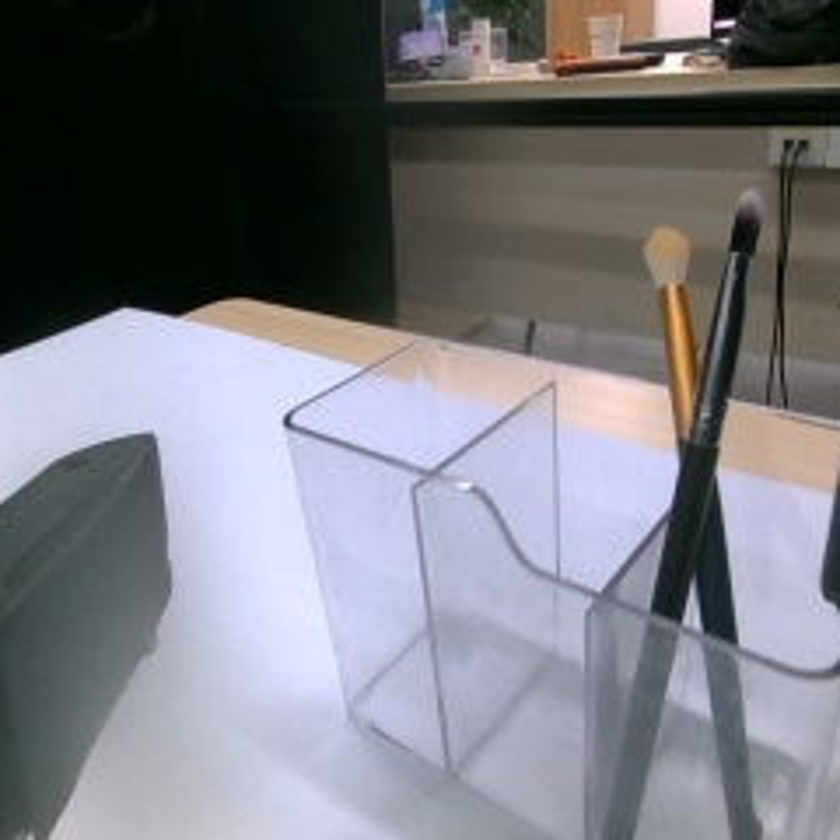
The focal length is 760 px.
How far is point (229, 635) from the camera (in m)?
0.27
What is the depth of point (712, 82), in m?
1.22
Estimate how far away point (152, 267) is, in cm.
151.1
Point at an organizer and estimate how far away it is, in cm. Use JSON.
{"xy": [484, 523], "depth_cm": 15.2}
